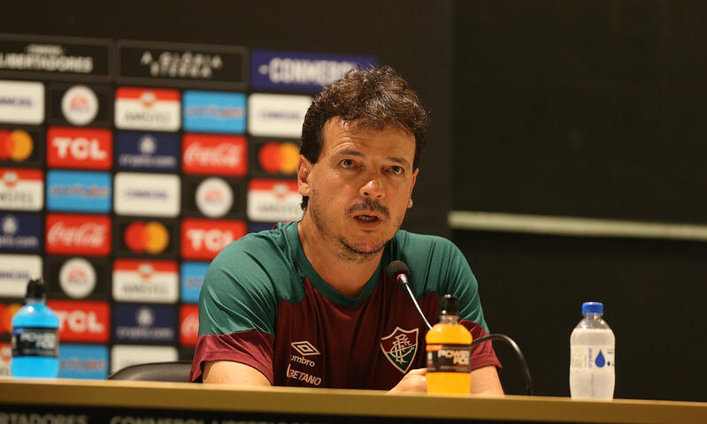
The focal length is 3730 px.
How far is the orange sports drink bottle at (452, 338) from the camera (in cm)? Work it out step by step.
Edge pixels: (448, 294), (448, 395)
Real size parallel to the image plane ≈ 11.9 cm
Size in pixels = 395 − 294 = 101 px
Distance = focal length × real size / size in pixels = 3730 × 11.9 / 101 = 439.5 cm
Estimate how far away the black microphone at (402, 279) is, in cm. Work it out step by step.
Edge pixels: (387, 265), (431, 326)
Real size parallel to the image plane ≈ 9.4 cm
Size in pixels = √((431 − 387)² + (326 − 265)²) = 75 px
Distance = focal length × real size / size in pixels = 3730 × 9.4 / 75 = 467.5 cm
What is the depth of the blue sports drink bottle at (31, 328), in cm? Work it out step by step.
Edge pixels: (36, 278), (34, 378)
Real size parallel to the image plane ≈ 11.8 cm
Size in pixels = √((36 − 34)² + (378 − 278)²) = 100 px
Distance = focal length × real size / size in pixels = 3730 × 11.8 / 100 = 440.1 cm
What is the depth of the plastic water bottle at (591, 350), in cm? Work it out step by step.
Edge pixels: (592, 302), (591, 399)
Real size parallel to the image plane ≈ 11.9 cm
Size in pixels = √((592 − 591)² + (399 − 302)²) = 97 px
Distance = focal length × real size / size in pixels = 3730 × 11.9 / 97 = 457.6 cm
